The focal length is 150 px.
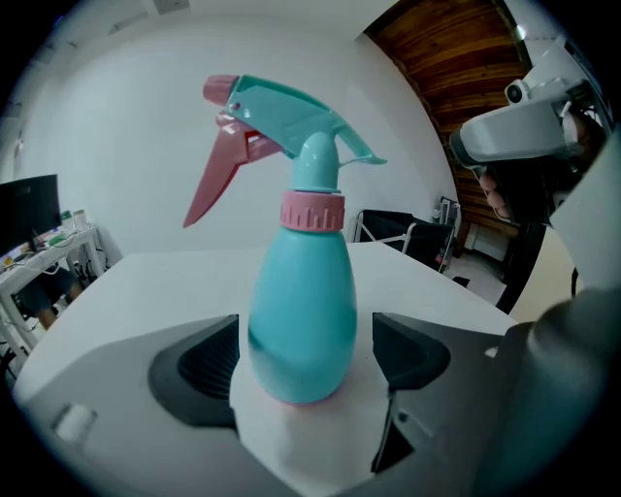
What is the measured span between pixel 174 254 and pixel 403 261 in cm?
57.7

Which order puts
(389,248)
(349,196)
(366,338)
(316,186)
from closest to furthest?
(316,186), (366,338), (389,248), (349,196)

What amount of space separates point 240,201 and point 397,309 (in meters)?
0.96

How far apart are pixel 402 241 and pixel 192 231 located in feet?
4.33

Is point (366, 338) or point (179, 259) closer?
point (366, 338)

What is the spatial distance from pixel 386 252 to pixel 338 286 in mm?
400

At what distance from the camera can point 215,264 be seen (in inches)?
10.55

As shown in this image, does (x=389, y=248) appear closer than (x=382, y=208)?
Yes

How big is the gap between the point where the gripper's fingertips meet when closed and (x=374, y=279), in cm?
20.0

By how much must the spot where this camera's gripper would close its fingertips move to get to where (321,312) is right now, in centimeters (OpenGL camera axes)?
(-0.3, 2.6, 5.3)

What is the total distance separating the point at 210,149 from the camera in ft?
2.19

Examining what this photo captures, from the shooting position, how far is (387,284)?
254 mm

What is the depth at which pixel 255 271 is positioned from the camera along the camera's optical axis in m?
0.27

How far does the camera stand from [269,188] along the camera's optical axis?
2.914 feet

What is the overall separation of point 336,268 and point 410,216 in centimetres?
167.0

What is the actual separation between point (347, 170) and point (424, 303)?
3.490 feet

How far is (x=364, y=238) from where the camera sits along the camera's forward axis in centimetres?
112.7

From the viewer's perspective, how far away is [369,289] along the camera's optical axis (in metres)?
0.24

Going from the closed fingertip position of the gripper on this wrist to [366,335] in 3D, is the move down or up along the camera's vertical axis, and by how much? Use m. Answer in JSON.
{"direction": "down", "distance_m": 0.053}

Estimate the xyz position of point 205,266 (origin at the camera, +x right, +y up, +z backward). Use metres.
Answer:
(-0.212, -0.040, -0.256)

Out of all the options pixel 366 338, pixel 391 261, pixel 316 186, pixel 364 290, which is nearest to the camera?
pixel 316 186

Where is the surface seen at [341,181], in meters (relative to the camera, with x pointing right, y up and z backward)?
(0.231, 0.492, -1.028)

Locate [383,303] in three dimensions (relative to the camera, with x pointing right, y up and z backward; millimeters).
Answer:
(115, -89, -207)

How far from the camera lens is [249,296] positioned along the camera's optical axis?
20.1 centimetres

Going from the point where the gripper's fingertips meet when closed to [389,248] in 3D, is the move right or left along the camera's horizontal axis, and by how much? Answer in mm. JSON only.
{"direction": "right", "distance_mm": 246}

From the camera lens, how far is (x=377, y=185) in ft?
3.78

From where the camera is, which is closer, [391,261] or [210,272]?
[210,272]
